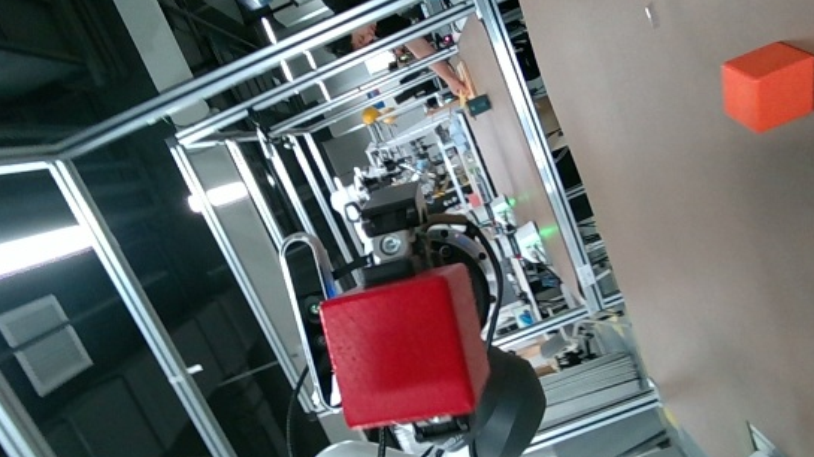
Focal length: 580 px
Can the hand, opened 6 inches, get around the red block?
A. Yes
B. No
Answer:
A
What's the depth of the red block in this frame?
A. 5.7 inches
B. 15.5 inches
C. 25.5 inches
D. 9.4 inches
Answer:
D
